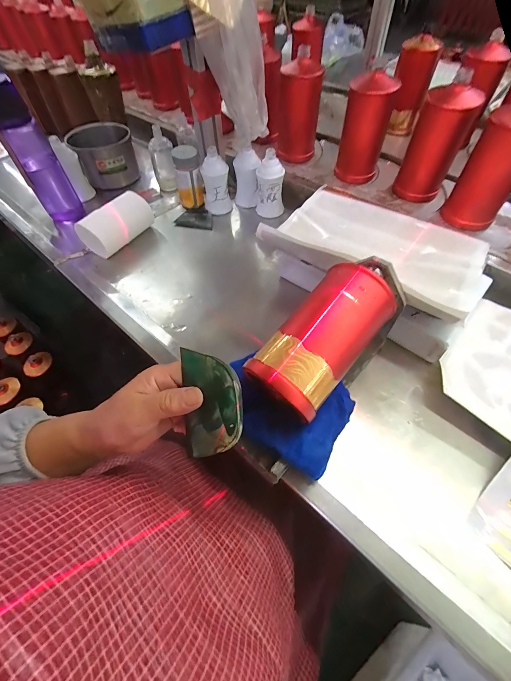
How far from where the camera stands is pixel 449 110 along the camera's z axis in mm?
475

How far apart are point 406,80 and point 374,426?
816mm

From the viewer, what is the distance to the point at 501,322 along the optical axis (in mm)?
430

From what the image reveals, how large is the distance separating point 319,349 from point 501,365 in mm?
275

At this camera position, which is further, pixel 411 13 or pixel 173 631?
pixel 411 13

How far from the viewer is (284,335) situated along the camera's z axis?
12.12 inches

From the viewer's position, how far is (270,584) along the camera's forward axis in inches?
11.74

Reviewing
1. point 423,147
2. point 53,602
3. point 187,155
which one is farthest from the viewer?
point 187,155

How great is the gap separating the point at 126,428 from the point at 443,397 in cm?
38.0

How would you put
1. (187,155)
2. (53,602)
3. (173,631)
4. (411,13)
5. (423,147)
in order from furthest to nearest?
(411,13) > (187,155) > (423,147) > (173,631) > (53,602)

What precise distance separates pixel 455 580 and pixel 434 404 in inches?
7.18

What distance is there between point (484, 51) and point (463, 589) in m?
0.925

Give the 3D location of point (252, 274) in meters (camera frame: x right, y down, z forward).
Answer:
(-0.005, -0.122, 0.539)

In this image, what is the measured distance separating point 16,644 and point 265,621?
0.209 m

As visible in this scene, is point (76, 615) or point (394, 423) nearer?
point (76, 615)

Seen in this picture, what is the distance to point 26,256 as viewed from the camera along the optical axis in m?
1.527

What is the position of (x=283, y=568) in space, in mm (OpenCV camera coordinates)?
(32, 258, 330)

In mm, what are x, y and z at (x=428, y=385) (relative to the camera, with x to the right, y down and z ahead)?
(233, 61, 392)

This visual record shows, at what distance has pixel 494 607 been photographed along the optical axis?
0.266 meters

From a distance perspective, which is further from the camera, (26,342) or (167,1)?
(26,342)

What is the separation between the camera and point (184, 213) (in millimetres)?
635

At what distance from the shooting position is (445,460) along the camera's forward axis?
0.338 m

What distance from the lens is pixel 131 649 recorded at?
16.7 centimetres
